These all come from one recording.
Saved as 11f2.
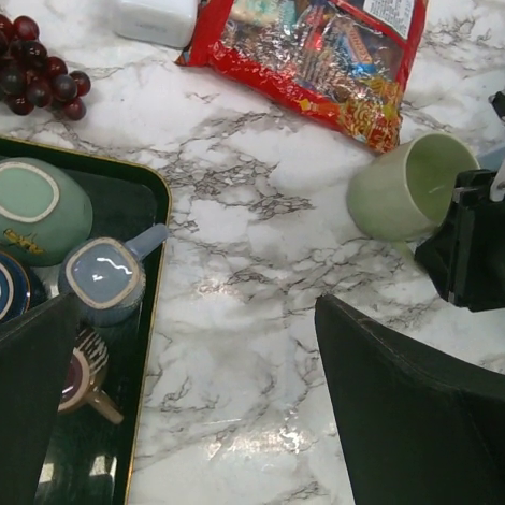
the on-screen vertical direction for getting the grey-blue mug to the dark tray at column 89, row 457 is down
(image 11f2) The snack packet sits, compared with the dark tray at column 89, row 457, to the right in the photo.
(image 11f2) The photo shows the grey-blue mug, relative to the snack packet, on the left.
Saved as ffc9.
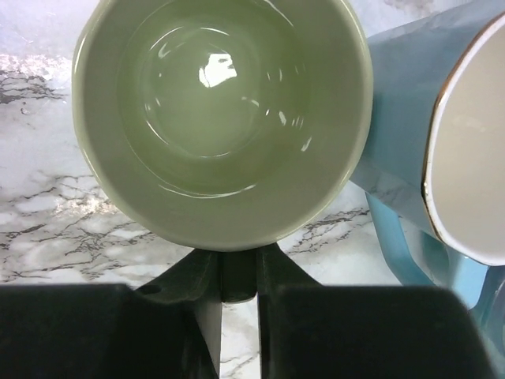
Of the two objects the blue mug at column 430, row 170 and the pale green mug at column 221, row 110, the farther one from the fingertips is the blue mug.
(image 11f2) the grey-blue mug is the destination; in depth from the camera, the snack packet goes closer
